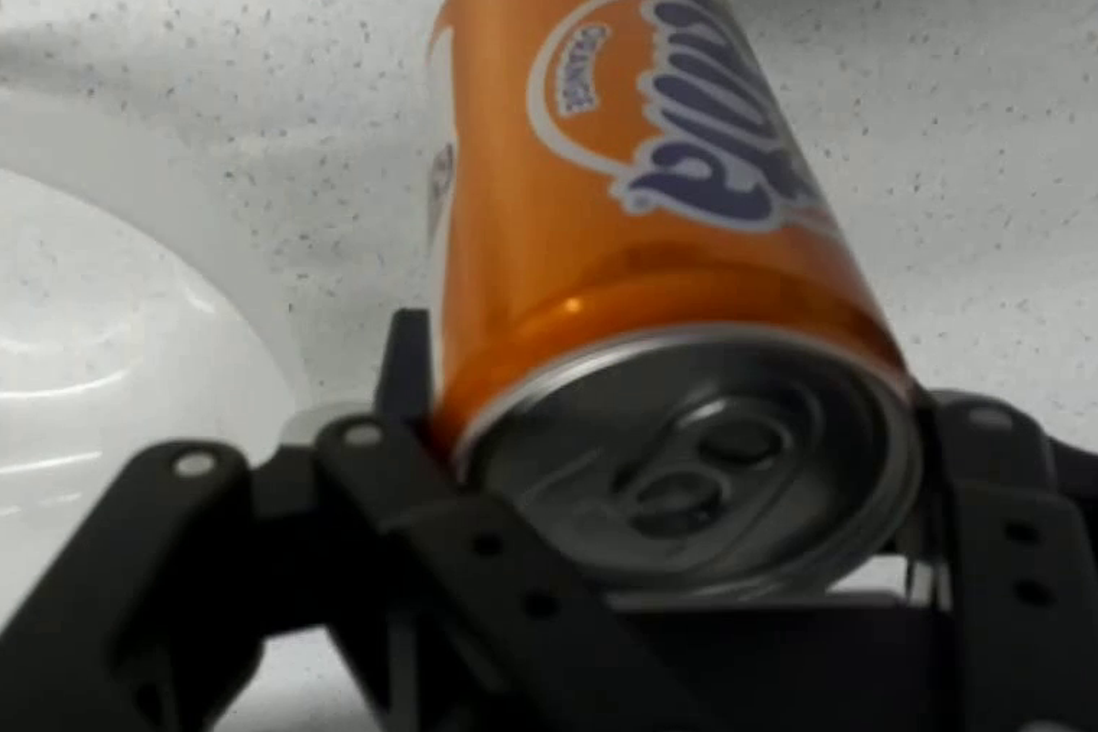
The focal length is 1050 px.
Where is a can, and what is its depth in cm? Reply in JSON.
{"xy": [676, 387], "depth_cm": 12.2}
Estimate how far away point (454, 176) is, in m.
0.15
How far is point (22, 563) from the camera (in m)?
0.35
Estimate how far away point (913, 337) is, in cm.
38.4
